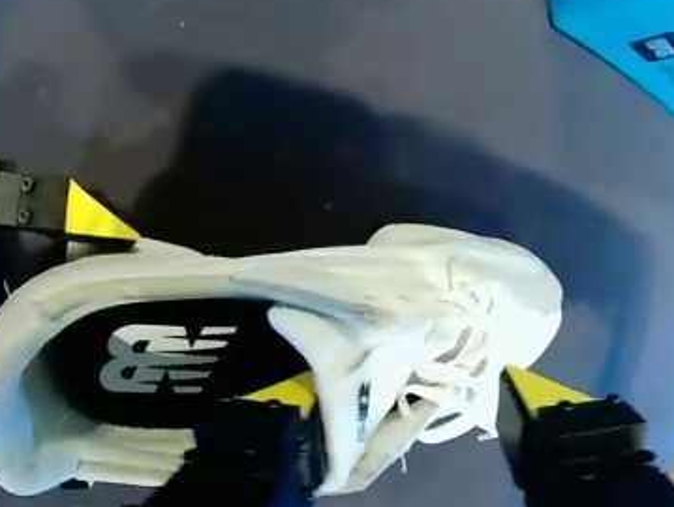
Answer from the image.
depth at the spot at column 646, row 15: 0.213 m
depth gap the spot at column 644, row 280 vs the spot at column 547, row 447: 0.293 m
the spot at column 646, row 15 to the spot at column 644, row 280 straight line: 0.304 m
3D dist the spot at column 547, row 447 to the spot at column 545, row 314: 0.151 m
